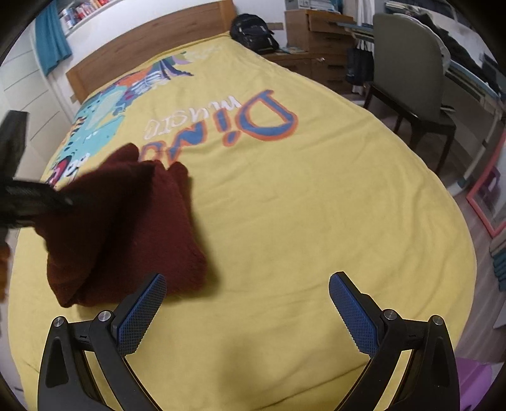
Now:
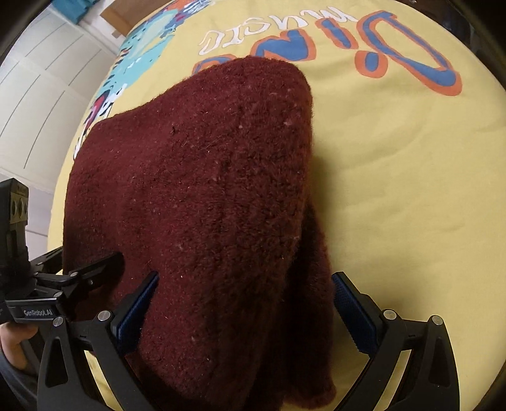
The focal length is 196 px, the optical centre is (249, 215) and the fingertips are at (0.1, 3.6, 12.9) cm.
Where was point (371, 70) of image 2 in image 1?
[230, 142]
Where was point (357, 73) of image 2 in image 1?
[223, 146]
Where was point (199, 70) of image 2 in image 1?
[144, 151]
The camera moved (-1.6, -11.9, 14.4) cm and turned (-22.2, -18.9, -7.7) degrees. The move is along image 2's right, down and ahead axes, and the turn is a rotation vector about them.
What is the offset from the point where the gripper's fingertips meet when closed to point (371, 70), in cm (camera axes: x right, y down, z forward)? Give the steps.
Same point in image 1: (230, 142)
Lens distortion: too large to triangulate
Estimated depth ≈ 11.0 cm
Right of the camera ≈ 10.8 cm
Down from the camera ≈ -12.8 cm
From the fingertips = (right, down, depth) - fingertips = (10.8, -12.8, 11.0) - (0.1, 3.6, 12.9) = (10.7, -16.4, -1.9) cm
Would closing now pinch that exact spot? no
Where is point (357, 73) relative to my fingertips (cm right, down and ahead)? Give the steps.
Same point in image 1: (223, 146)
Lens distortion: too large to triangulate
Estimated depth ≈ 11.8 cm
Right of the camera ≈ 9.5 cm
Down from the camera ≈ -12.6 cm
From the fingertips = (right, down, depth) - fingertips = (9.5, -12.6, 11.8) - (0.1, 3.6, 12.9) = (9.4, -16.2, -1.1) cm
Would closing now pinch that exact spot? no
